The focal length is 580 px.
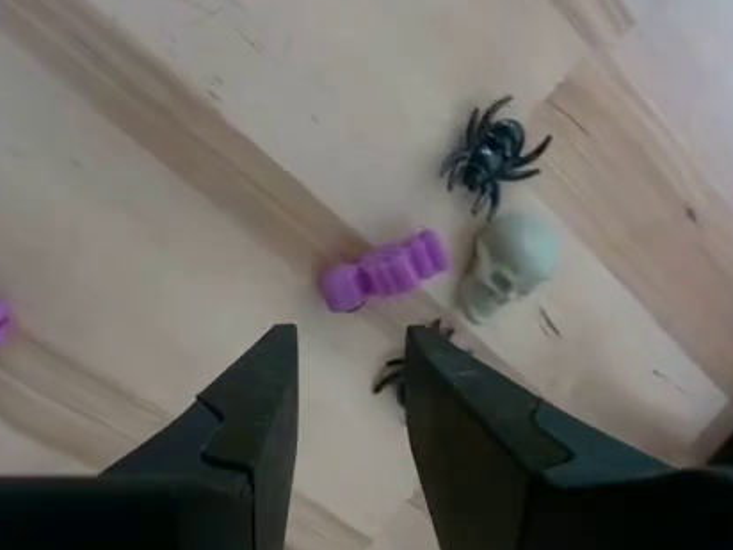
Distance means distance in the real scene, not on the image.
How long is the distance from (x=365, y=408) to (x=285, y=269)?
0.05m

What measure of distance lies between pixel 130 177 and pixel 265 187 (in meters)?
0.03

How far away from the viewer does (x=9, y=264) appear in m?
0.14

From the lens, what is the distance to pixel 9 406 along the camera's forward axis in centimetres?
14.3

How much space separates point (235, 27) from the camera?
139 mm

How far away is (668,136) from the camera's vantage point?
0.19 metres

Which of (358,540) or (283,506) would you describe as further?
(358,540)

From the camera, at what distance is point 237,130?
0.476 feet

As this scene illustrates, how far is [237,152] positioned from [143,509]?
0.12 meters

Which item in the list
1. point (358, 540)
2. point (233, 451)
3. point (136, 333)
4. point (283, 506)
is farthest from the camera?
point (358, 540)

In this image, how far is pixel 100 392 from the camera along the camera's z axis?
15.0cm

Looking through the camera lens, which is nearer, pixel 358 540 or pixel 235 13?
pixel 235 13

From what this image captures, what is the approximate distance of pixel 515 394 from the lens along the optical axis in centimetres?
8.1

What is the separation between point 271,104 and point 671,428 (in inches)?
7.12

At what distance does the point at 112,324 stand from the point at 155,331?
0.01 meters

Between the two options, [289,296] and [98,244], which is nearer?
[98,244]

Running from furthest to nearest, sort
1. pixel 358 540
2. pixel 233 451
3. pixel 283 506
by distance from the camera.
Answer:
pixel 358 540 > pixel 283 506 > pixel 233 451

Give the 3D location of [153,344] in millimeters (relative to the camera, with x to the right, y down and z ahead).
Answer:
(-58, 19, 152)

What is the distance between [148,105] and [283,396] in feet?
0.31

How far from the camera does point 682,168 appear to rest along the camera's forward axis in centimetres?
19.2

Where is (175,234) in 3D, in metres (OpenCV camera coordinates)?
(-0.050, -0.011, 0.146)

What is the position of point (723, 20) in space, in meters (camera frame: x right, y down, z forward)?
(0.107, -0.077, 0.184)

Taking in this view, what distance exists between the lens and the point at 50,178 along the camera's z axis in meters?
0.13
